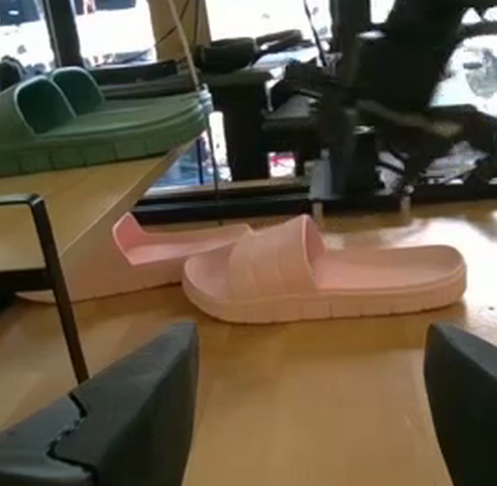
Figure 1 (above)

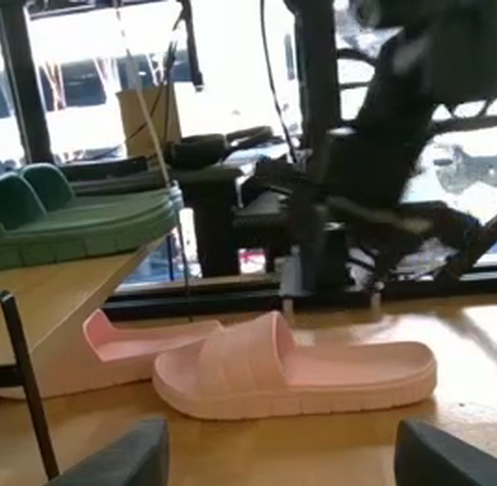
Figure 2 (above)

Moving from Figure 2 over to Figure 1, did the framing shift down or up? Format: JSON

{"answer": "down"}

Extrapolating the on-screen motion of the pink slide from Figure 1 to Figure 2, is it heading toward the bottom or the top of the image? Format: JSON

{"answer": "the bottom"}

